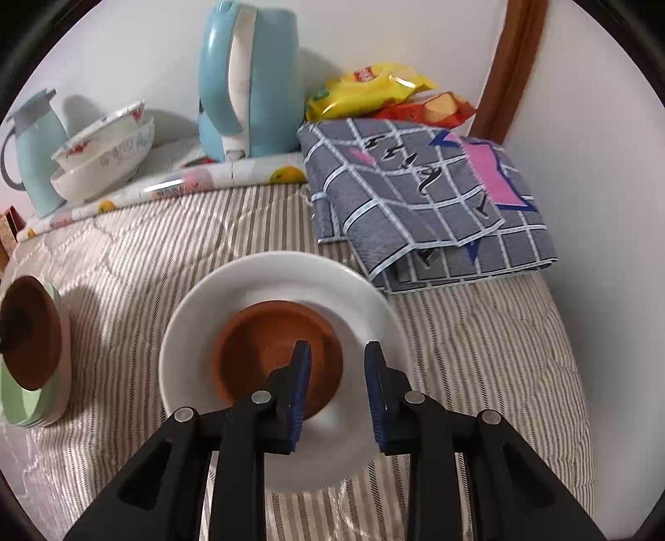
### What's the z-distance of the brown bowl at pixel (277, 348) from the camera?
Approx. 0.130 m.

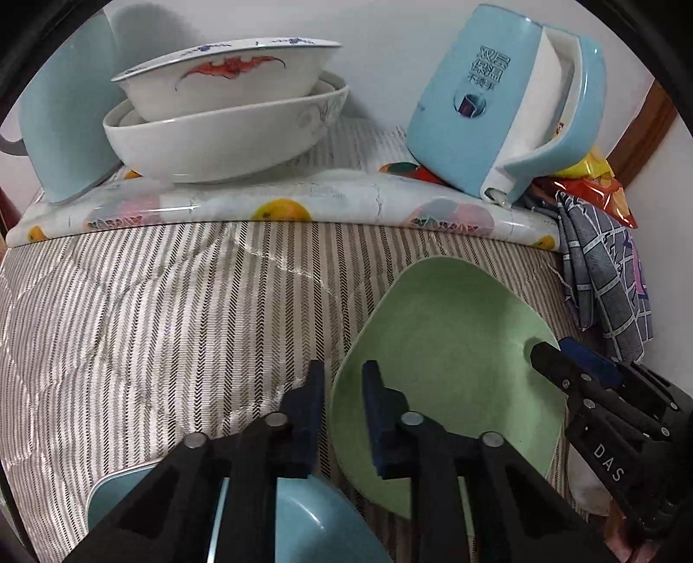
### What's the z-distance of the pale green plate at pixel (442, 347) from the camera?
Approx. 0.151 m.

